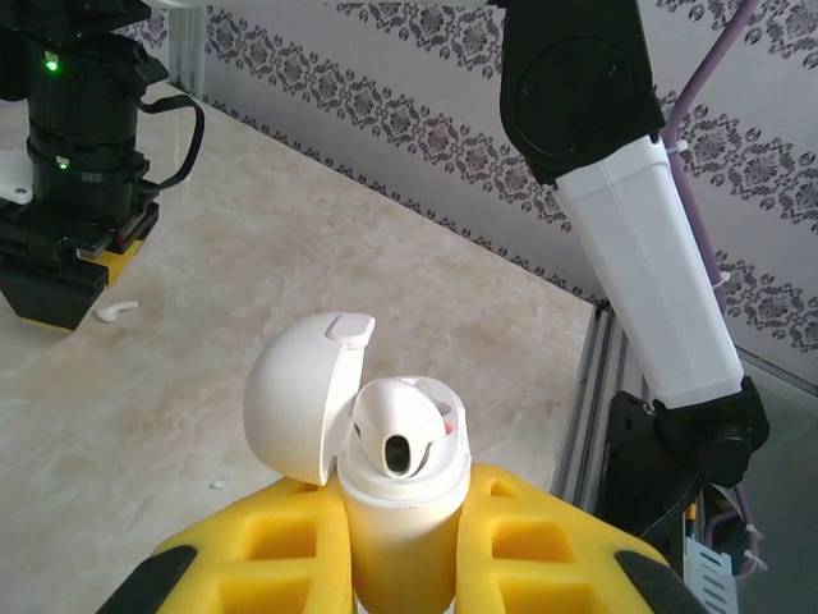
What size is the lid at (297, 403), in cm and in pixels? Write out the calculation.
True size ≈ 2.7 cm
Edge pixels: (279, 472), (322, 314)
Size in the image = √((322 − 279)² + (472 − 314)²) = 164 px
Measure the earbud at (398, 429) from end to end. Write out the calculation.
True size ≈ 1.4 cm
Edge pixels: (356, 396), (427, 451)
Size in the image = √((427 − 356)² + (451 − 396)²) = 90 px
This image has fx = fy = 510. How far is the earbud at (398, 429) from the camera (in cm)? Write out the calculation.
Depth = focal length × true size / size in the image = 510 × 1.4 / 90 = 7.9 cm
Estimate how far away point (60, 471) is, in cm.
31.1
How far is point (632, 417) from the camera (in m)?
0.49
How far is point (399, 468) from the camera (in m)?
0.07
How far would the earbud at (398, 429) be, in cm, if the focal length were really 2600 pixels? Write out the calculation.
Depth = focal length × true size / size in the image = 2600 × 1.4 / 90 = 40.4 cm
